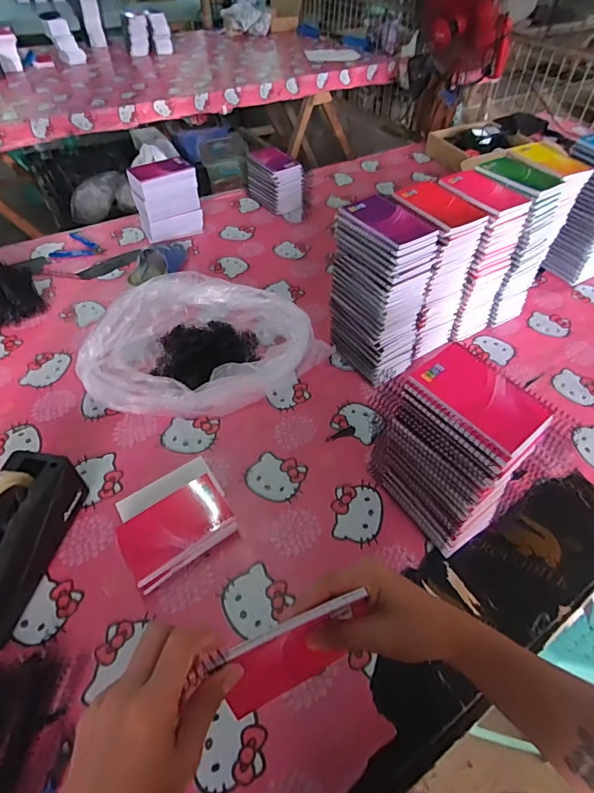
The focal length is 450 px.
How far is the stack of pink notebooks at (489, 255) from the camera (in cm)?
83.8
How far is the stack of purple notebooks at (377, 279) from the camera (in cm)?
77.2
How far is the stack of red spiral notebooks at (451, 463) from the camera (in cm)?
56.9
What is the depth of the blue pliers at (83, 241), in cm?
107.5
